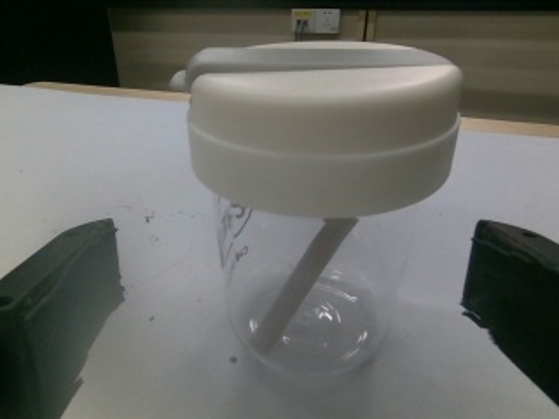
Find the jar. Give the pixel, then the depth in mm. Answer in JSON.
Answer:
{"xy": [318, 201], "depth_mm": 94}

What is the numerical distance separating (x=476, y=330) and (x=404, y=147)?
0.410 ft

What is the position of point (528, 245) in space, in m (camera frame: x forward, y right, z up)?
(0.078, 0.049, -0.007)

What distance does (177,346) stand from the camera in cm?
16.6

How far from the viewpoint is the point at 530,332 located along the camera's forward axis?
75mm

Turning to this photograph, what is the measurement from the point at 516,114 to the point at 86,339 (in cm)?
159.3

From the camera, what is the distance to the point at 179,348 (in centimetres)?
16.4

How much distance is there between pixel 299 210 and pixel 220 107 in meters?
0.032

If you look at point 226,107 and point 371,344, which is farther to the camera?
point 371,344

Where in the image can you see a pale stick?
(297, 283)

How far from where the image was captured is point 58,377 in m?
0.059

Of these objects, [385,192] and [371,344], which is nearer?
[385,192]

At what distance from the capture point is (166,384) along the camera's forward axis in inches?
5.89

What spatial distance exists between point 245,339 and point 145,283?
6.7 cm

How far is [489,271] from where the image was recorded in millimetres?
84

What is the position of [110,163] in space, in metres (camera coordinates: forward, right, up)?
(0.322, -0.147, 0.040)

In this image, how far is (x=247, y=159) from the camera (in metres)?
0.093

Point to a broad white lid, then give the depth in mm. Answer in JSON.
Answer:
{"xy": [324, 123], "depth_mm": 85}

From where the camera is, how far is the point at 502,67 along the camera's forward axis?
1.292 m

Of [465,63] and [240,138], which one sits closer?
[240,138]
